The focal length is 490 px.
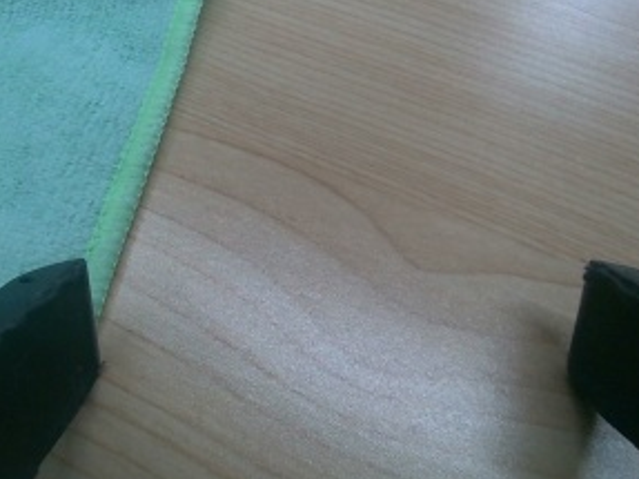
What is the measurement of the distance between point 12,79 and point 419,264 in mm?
117

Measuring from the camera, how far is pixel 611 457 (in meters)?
0.09

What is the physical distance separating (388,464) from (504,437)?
0.074 ft

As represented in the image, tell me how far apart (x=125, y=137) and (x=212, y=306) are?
51 mm

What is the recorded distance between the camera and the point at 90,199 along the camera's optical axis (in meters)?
0.11

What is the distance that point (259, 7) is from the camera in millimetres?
143

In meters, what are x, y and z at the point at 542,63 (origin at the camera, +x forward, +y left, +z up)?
(0.138, -0.061, 0.048)

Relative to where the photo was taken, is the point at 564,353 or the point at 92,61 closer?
the point at 564,353

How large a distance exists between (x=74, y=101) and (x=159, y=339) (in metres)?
0.07

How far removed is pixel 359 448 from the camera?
0.09 meters

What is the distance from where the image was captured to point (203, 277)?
0.338 feet

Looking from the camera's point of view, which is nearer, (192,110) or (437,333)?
(437,333)

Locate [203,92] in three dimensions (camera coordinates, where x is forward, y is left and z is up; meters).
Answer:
(0.127, 0.031, 0.039)

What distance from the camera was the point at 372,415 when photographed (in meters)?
0.09

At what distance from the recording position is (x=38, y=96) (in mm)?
124

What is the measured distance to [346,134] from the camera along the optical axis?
12.3 cm

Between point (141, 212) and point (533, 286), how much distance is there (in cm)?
8.8

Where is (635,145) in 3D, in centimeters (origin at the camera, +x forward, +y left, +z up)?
(12.6, -7.9, 2.3)

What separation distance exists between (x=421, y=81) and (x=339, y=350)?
0.254ft

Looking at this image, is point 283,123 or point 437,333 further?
point 283,123

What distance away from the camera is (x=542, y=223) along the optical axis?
11.4cm
